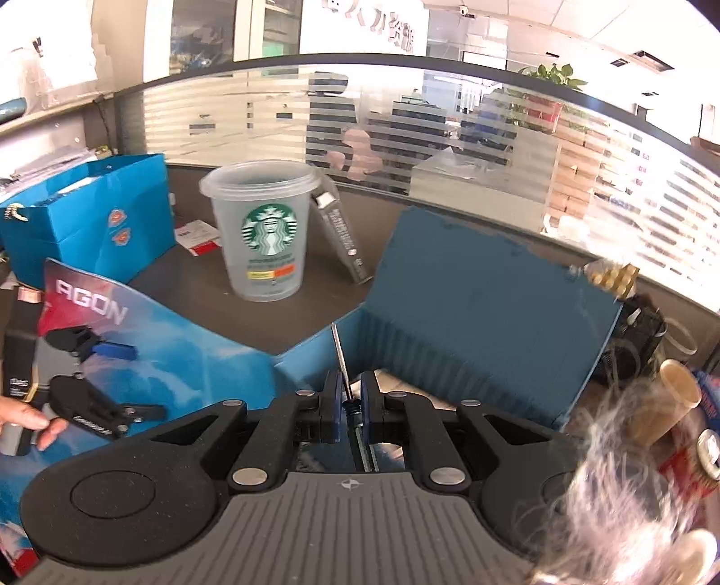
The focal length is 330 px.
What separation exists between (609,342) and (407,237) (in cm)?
32.5

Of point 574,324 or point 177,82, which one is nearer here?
point 574,324

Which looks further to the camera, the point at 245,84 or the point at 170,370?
the point at 245,84

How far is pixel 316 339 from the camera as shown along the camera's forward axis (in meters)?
0.279

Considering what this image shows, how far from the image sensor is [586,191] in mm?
358

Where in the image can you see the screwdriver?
(338, 355)

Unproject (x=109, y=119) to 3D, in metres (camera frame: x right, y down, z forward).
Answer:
(-0.698, -0.522, 0.676)

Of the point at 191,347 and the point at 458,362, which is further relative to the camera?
the point at 191,347

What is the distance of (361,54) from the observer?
394 mm

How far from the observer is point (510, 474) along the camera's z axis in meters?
0.053

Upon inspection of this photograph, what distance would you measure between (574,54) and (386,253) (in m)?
4.844

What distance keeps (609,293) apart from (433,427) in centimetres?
21.3

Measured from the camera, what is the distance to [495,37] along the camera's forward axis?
2815 mm

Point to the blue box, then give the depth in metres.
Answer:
(473,324), 0.256 metres

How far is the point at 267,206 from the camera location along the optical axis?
37.9 cm

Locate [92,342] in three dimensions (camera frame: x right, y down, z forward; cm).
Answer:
(-29.4, 4.8, 29.7)

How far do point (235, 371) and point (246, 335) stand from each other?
0.217ft

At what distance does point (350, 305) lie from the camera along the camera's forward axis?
0.475m

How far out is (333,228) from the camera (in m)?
0.446
